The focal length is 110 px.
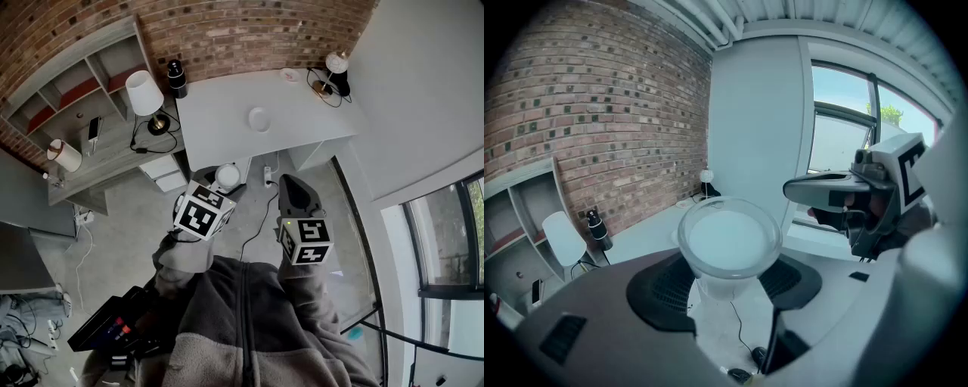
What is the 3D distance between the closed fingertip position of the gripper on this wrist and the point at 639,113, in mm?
948

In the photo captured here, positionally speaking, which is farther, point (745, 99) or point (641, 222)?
point (745, 99)

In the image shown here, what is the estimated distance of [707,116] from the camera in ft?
3.91

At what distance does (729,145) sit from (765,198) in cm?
72.4

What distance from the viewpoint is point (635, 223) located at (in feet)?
2.38

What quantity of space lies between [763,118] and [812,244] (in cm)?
152.7

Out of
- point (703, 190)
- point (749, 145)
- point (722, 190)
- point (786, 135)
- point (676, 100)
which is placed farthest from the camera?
point (722, 190)

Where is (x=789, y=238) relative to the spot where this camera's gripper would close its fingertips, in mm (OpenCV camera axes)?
(753, 488, 1107)

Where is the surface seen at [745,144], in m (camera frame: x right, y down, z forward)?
(0.207, -0.518, 1.144)

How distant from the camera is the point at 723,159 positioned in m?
1.31

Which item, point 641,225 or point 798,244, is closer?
point 641,225

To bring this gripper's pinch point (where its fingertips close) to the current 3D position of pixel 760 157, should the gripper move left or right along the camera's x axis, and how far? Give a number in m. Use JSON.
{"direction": "right", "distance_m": 0.348}

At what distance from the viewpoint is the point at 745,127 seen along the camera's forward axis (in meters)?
1.09

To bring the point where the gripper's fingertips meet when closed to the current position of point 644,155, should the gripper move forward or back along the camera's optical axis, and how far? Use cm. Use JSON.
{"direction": "forward", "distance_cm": 59.1}

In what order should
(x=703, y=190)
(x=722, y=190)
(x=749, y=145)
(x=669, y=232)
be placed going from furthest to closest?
(x=722, y=190) > (x=703, y=190) > (x=749, y=145) > (x=669, y=232)

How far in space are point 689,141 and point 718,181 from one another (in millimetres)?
591

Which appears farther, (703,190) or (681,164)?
(703,190)

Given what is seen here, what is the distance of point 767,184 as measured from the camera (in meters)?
1.17

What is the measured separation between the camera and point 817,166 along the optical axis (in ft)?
4.23

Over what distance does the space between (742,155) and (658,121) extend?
2.824 feet

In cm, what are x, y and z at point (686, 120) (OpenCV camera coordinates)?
(-37.5, -68.8, 94.8)

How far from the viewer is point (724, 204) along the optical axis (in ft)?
0.24

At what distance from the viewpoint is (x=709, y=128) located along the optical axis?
1.26 m

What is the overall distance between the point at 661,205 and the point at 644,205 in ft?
0.54

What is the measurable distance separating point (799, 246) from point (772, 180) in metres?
0.89

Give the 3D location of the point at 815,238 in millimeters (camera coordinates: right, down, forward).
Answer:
(1117, 566, 1164)

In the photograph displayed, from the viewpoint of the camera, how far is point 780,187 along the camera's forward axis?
1119 mm
